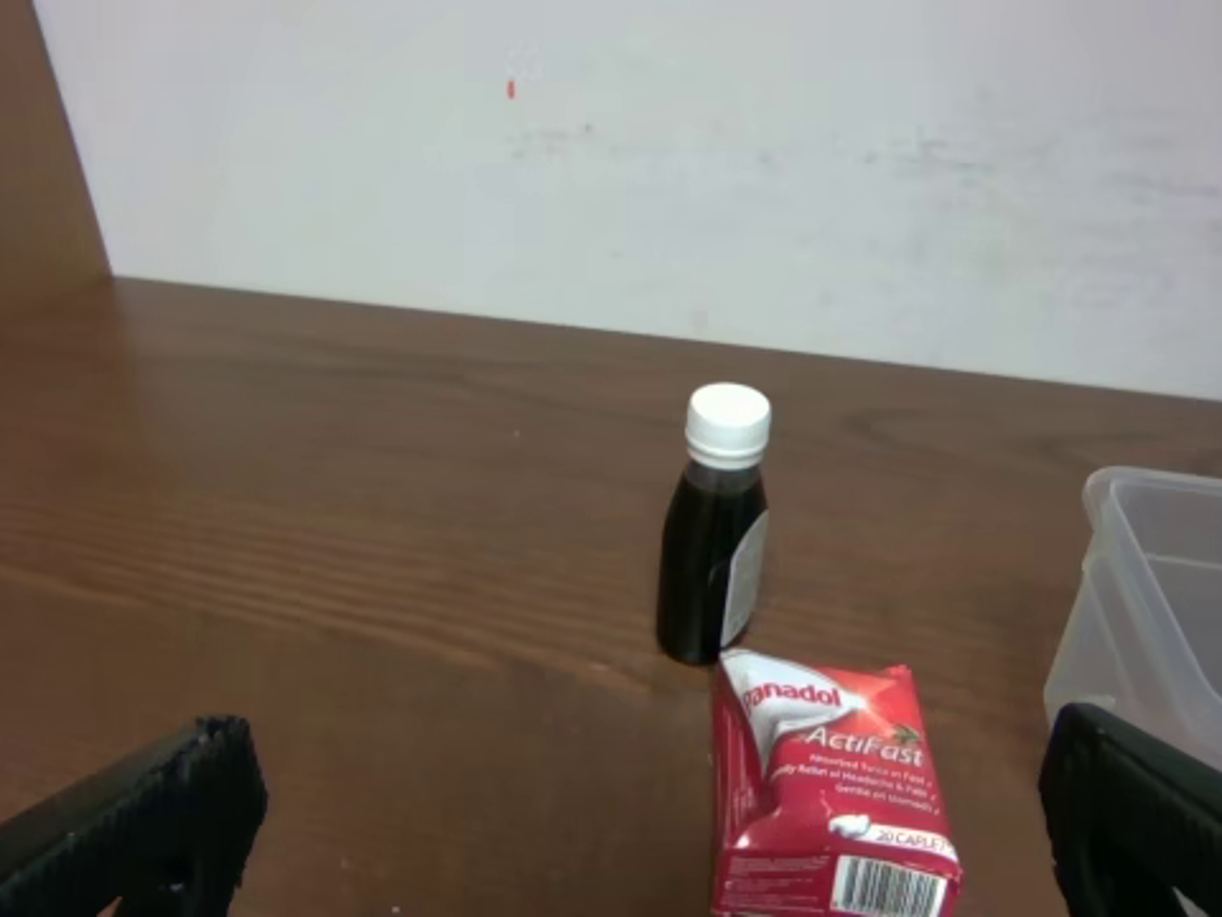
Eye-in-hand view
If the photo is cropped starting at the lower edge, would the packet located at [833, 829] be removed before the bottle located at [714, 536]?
yes
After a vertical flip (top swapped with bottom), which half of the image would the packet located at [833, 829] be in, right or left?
right
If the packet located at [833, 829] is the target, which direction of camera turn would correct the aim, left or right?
right
